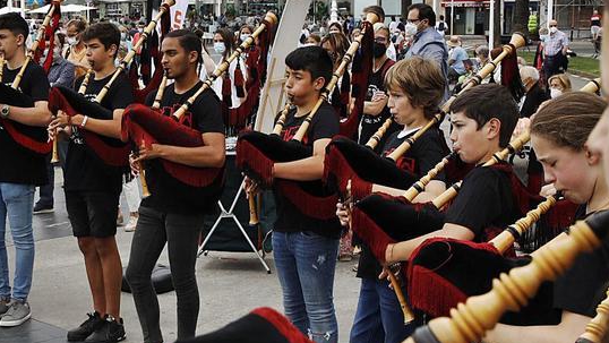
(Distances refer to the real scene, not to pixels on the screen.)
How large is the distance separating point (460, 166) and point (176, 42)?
2163 millimetres

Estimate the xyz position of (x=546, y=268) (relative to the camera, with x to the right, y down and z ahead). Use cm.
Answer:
(30, 12, 138)

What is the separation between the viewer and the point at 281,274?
5.79m

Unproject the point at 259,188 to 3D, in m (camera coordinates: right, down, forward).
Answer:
(-0.25, 0.09, 5.92)

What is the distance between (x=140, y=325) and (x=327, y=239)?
1.89m

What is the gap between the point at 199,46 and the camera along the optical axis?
661 centimetres

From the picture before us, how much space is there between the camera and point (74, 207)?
6.94 meters

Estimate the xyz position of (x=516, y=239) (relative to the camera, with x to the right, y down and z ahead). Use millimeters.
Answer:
(663, 216, 3469)

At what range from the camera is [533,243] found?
4478 millimetres

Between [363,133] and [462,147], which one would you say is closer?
[462,147]

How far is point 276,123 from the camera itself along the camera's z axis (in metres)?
6.16

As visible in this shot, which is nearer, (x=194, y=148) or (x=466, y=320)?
(x=466, y=320)

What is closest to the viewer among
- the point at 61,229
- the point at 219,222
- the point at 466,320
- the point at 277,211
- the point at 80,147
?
the point at 466,320

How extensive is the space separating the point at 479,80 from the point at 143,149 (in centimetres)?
196

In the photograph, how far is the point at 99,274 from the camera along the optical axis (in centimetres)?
704

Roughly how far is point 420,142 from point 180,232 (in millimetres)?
1634

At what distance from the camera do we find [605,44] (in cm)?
109

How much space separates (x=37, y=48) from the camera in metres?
8.26

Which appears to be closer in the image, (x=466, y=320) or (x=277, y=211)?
(x=466, y=320)

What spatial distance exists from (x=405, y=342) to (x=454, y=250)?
2101 millimetres

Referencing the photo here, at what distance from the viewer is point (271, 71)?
8.06 meters

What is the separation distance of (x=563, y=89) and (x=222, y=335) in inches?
323

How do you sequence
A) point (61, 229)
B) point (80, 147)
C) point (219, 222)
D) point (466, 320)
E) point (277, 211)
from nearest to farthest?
point (466, 320) → point (277, 211) → point (80, 147) → point (219, 222) → point (61, 229)
